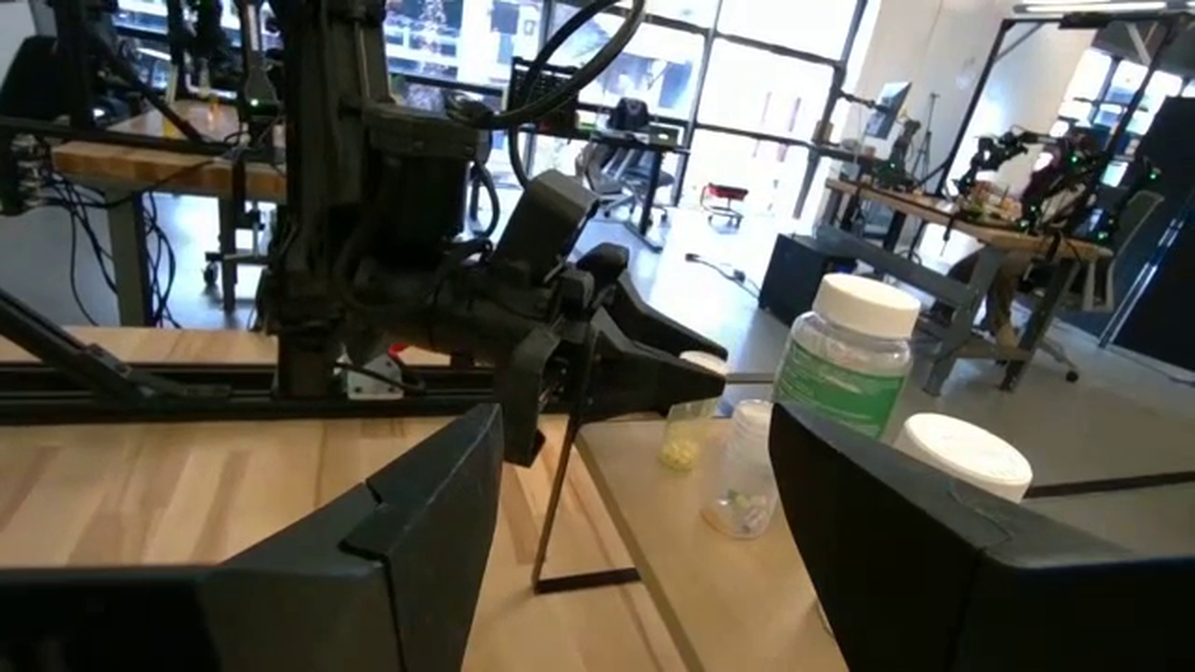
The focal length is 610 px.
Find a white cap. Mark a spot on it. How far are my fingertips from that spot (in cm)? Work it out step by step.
Where the fingertips would meet: pixel (652, 433), depth: about 10.9 cm
White cap: pixel (861, 305), depth: about 29.9 cm
Forward = object depth - fingertip depth = 29.9 - 10.9 = 19.0 cm
Right of the fingertips: about 12.2 cm
Down from the fingertips: about -3.1 cm
Straight-line distance = sqrt(forward^2 + right^2 + down^2) = sqrt(19.0^2 + 12.2^2 + (-3.1)^2) = 22.8 cm
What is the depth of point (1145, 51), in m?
3.091
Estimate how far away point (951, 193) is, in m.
3.588
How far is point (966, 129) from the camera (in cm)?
364.4
